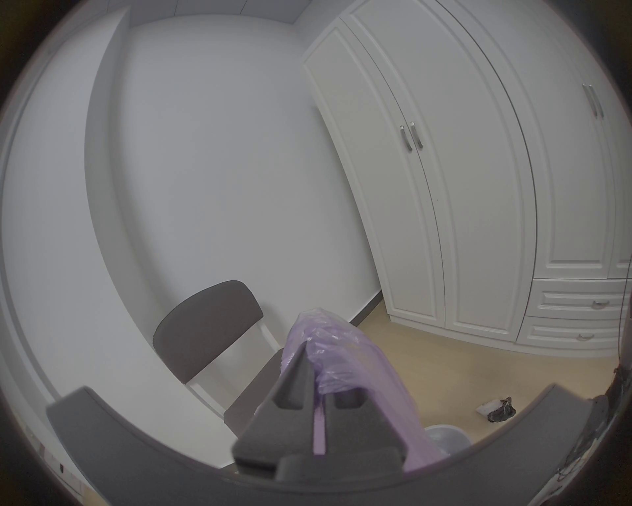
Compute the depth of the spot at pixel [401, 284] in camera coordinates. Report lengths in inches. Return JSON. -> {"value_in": 35.6}
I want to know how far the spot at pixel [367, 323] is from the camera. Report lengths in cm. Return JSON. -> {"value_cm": 120.1}
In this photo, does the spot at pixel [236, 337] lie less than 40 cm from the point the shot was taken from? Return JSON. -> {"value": false}
